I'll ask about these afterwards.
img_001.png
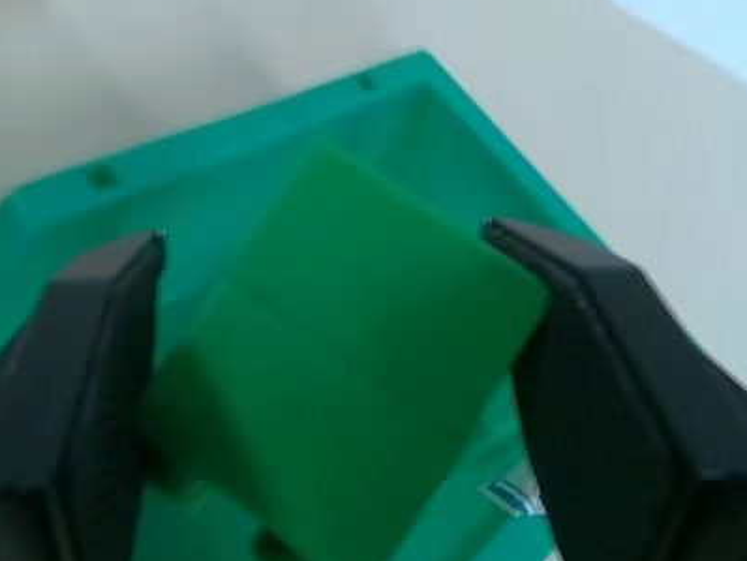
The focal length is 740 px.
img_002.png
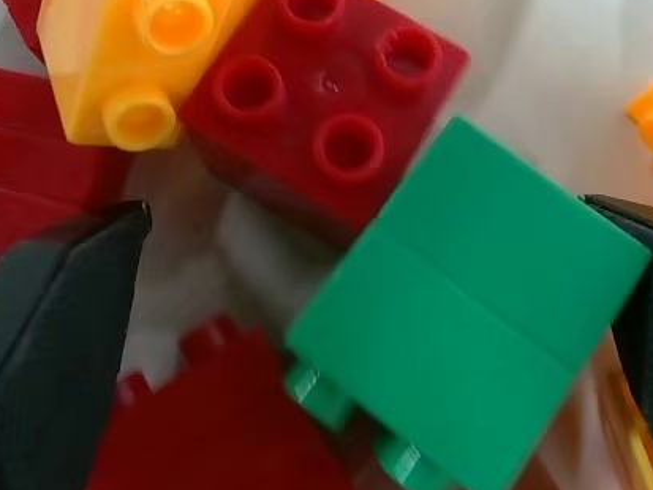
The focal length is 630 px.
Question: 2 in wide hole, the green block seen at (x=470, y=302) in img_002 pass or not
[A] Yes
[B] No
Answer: A

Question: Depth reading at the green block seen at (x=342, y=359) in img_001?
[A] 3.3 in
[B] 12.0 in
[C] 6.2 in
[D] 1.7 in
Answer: A

